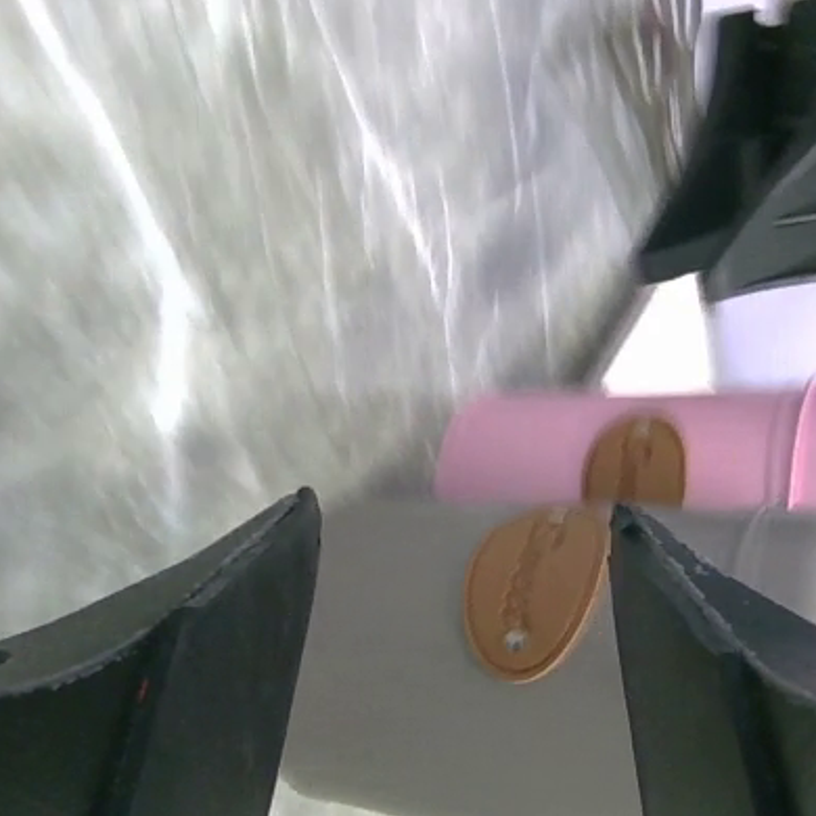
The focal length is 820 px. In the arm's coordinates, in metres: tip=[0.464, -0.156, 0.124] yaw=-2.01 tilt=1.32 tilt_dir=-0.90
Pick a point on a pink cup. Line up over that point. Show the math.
Pink cup: at (760, 446)
Going straight down, the gripper lands at: (88, 522)
Error right in the picture: about 0.166 m
Error up in the picture: about 0.033 m
Picture right, in the arm's axes = (cos(yaw), sin(yaw)) = (cos(-2.01), sin(-2.01)) = (-0.425, -0.905)
Picture up, in the arm's axes = (-sin(yaw), cos(yaw)) = (0.905, -0.425)
Move = error right * picture right + error up * picture up = 0.166 * (-0.425, -0.905) + 0.033 * (0.905, -0.425) = (-0.041, -0.164) m
New position = tip + move = (0.464, -0.156) + (-0.041, -0.164) = (0.423, -0.320) m
Length of the move = sqrt((-0.041)^2 + (-0.164)^2) = 0.169 m
Lined up before the move (within 0.02 m)? 0.169 >= 0.02, so no
